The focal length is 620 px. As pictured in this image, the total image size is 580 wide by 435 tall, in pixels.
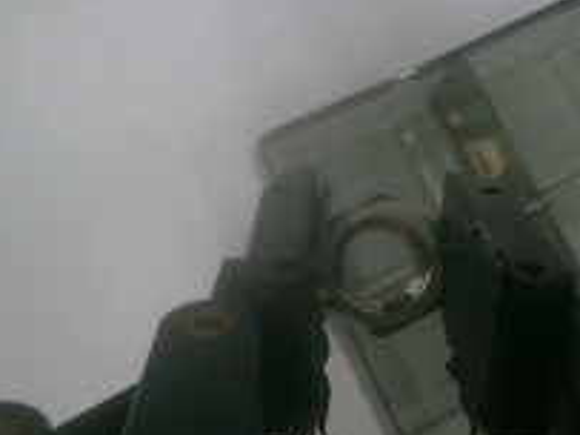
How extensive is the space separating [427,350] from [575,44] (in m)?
0.12

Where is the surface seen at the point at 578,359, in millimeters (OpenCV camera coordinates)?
(33, 16, 69)

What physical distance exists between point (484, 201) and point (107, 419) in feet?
0.20

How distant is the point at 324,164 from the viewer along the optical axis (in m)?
0.21

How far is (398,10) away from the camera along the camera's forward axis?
0.22m

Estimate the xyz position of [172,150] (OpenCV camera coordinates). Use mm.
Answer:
(-39, -23, 211)

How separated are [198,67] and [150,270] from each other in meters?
0.07

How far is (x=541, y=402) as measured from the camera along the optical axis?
0.08 meters

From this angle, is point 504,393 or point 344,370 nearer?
point 504,393

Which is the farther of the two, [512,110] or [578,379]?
[512,110]

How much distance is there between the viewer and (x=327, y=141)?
8.24 inches

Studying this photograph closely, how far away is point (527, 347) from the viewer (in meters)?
0.08

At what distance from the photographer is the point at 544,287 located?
73 mm

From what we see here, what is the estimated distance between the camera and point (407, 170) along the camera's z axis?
0.684ft

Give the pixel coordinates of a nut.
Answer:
[378,264]

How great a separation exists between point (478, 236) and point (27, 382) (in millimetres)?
165

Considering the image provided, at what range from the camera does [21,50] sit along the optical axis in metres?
0.21
